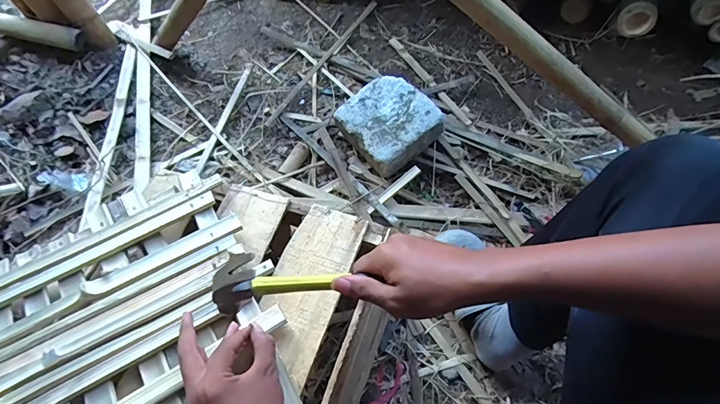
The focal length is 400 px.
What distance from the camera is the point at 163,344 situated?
46.6 cm

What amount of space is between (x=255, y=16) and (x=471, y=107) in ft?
2.409

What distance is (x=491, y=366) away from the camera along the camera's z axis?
0.745m

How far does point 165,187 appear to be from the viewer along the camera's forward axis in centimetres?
58.4

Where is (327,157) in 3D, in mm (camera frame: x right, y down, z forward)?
(-78, -109, 976)

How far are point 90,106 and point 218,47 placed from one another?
1.256 feet

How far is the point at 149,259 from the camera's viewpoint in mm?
511

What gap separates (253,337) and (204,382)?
72mm

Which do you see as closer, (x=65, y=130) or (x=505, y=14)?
(x=505, y=14)

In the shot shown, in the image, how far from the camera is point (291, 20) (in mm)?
1256

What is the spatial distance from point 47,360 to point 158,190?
0.243 meters

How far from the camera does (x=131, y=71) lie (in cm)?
111.1

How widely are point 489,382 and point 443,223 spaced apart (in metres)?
0.326

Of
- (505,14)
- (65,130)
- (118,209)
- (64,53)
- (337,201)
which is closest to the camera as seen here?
(118,209)

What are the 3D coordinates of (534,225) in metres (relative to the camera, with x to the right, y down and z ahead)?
(0.380, 0.050, 0.874)

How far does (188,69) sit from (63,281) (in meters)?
0.811

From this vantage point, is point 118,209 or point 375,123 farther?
point 375,123

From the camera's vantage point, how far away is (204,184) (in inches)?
21.79

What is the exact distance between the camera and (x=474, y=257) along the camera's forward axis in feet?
1.188

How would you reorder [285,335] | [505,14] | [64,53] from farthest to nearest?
[64,53] > [505,14] > [285,335]

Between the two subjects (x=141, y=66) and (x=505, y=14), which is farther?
(x=141, y=66)

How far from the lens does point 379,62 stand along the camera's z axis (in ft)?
3.844

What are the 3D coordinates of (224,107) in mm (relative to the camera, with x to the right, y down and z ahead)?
(-360, -251, 1068)
